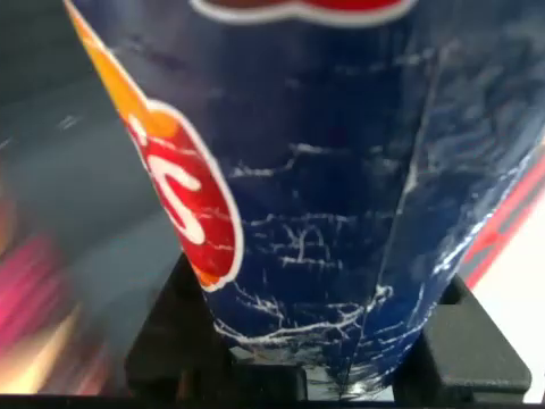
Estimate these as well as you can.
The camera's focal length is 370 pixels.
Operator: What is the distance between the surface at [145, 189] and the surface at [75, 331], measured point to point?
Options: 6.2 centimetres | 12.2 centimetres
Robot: 12.2 centimetres
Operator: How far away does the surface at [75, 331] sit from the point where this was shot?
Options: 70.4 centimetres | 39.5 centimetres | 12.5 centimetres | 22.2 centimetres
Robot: 22.2 centimetres
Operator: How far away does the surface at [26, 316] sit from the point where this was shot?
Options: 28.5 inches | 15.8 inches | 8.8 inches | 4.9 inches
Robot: 8.8 inches
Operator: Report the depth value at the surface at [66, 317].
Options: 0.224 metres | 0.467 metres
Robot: 0.224 metres
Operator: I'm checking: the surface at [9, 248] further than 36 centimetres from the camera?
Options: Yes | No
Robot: No
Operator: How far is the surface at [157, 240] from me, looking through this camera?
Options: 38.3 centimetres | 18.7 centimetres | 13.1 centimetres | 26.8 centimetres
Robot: 26.8 centimetres
